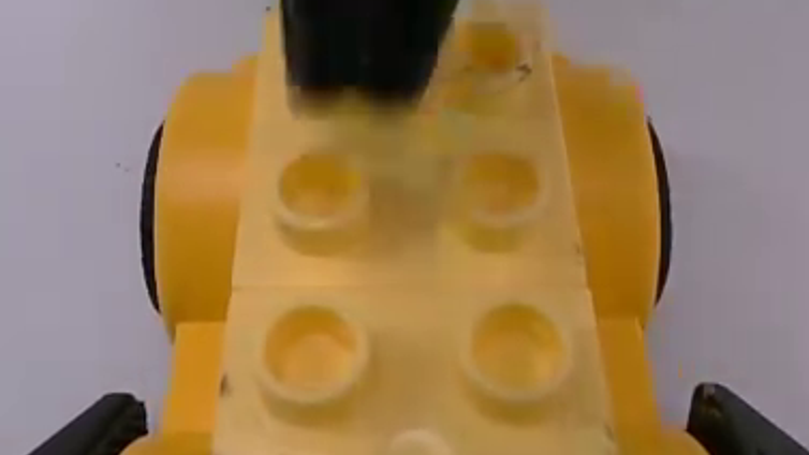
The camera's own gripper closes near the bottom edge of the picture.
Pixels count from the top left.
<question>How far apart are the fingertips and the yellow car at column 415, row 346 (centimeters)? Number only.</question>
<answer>3.0</answer>
